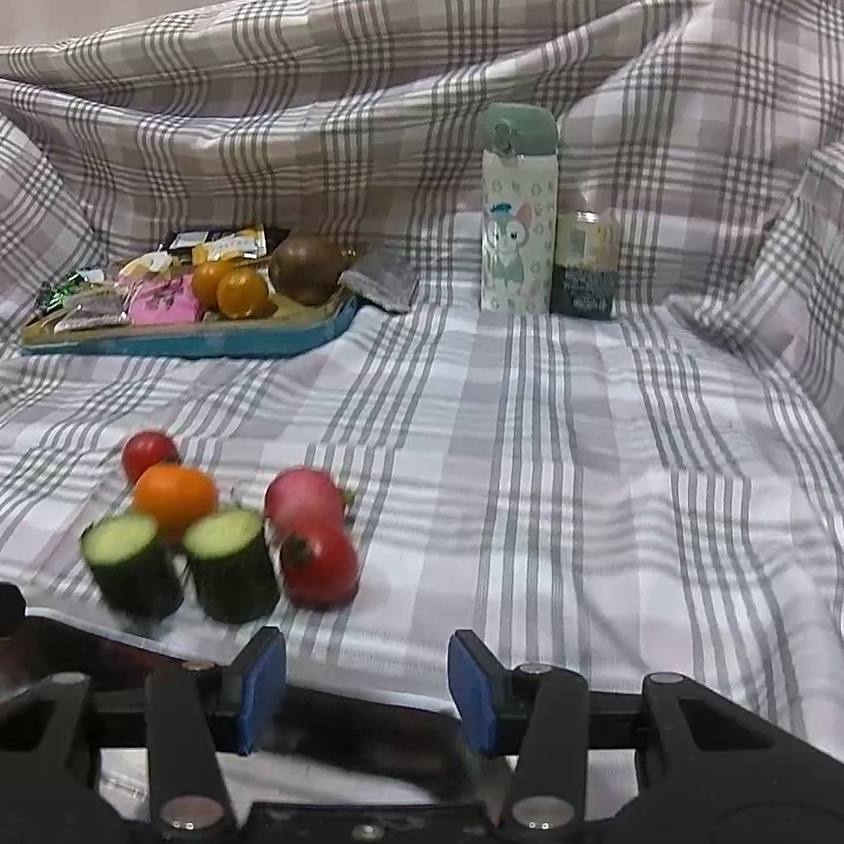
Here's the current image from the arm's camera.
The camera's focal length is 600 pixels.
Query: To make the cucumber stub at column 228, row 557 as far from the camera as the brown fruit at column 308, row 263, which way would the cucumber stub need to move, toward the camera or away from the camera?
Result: away from the camera
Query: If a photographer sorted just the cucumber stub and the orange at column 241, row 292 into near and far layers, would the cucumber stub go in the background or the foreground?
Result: the foreground
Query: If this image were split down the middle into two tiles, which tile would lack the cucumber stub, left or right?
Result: right
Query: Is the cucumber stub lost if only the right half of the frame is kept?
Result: yes
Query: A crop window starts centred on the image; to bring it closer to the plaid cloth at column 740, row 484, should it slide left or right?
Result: right
